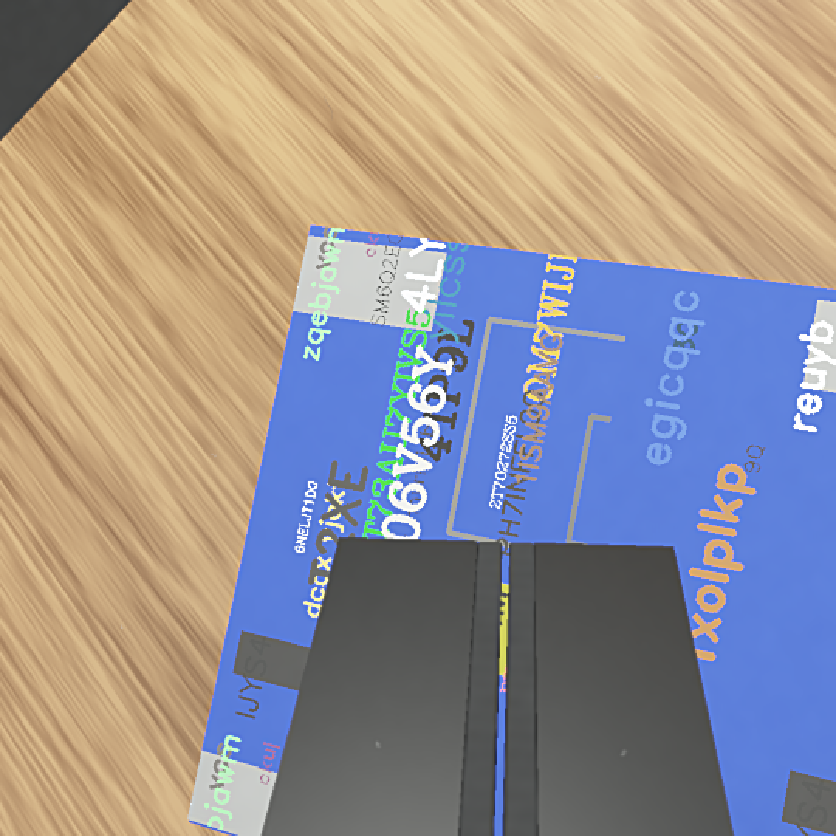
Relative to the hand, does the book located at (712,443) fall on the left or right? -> right
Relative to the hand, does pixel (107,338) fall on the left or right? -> left
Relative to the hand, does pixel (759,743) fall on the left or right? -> right
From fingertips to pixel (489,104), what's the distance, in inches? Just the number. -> 7.6
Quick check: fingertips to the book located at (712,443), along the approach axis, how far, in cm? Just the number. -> 9.9
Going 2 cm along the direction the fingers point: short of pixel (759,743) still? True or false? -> true
